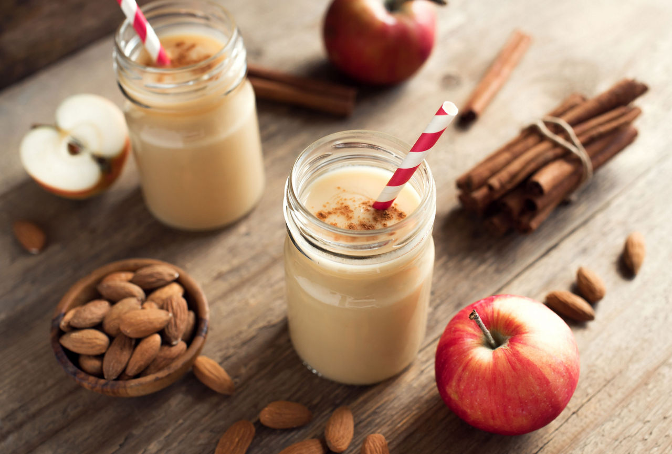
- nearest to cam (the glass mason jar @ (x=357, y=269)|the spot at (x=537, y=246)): The glass mason jar @ (x=357, y=269)
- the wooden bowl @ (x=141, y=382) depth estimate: 19.7 inches
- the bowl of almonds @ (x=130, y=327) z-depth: 20.0 inches
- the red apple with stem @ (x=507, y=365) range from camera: 18.7 inches
